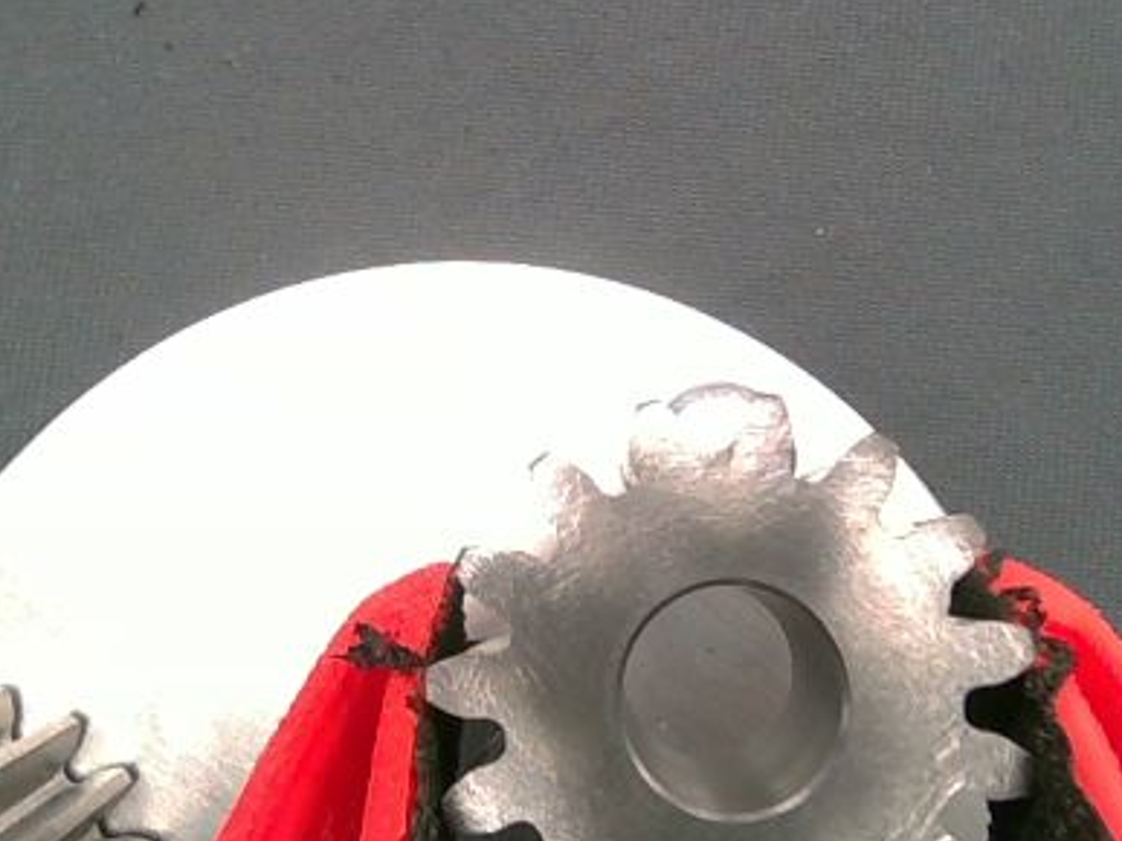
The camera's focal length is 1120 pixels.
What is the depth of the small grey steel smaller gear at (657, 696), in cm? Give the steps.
Physical size ≈ 3.5 cm
Edges: (429, 686), (962, 710)
Size in the image = sqrt((962 - 429)^2 + (710 - 686)^2) = 534 px
Depth = focal length * physical size / size in the image = 1120 * 3.5 / 534 = 7.3 cm
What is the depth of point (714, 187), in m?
0.139
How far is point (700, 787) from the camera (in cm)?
7.4
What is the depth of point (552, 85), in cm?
13.9
